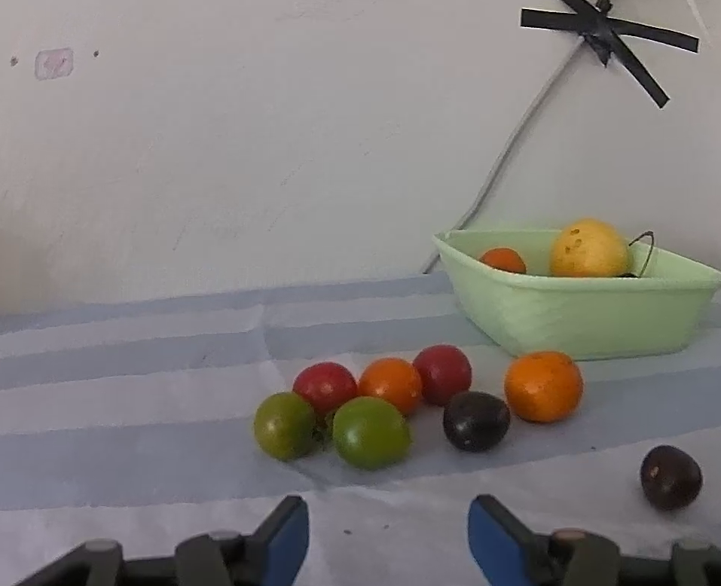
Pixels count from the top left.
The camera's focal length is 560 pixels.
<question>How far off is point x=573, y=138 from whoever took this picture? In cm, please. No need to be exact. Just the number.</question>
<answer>52</answer>
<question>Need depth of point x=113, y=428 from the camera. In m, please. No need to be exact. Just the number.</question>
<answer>0.25</answer>
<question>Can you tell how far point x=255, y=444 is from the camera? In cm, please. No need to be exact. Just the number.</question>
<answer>24</answer>
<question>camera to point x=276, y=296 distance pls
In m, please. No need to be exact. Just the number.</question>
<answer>0.45</answer>
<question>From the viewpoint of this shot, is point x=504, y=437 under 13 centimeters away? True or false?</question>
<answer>False</answer>
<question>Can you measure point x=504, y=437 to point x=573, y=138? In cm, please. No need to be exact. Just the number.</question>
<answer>39</answer>
